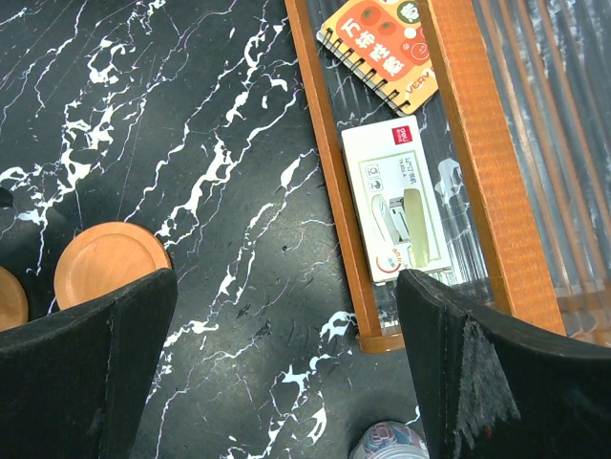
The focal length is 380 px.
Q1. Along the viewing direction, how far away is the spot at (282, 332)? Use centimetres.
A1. 28.9 cm

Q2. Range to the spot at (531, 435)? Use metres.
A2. 0.069 m

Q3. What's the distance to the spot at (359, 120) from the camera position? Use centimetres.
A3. 30.7 cm

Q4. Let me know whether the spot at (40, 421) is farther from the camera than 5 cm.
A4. yes

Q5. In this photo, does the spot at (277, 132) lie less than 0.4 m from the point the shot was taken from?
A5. yes

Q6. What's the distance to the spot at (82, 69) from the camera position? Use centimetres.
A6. 31.4 cm

